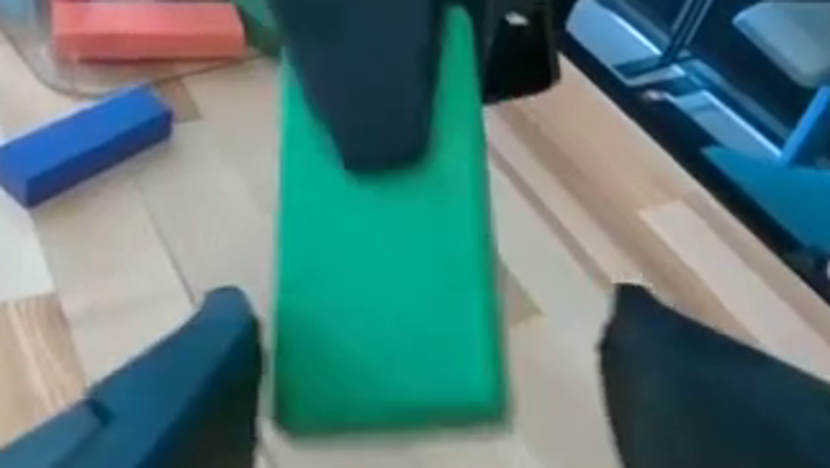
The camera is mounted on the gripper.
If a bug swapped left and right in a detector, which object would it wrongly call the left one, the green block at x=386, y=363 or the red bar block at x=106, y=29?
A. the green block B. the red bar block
A
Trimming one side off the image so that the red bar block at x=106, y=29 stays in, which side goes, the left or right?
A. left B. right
B
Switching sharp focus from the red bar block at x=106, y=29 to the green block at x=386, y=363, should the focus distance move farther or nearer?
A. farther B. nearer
B
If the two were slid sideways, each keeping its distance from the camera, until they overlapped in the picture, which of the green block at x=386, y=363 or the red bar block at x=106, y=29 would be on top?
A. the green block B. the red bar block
A
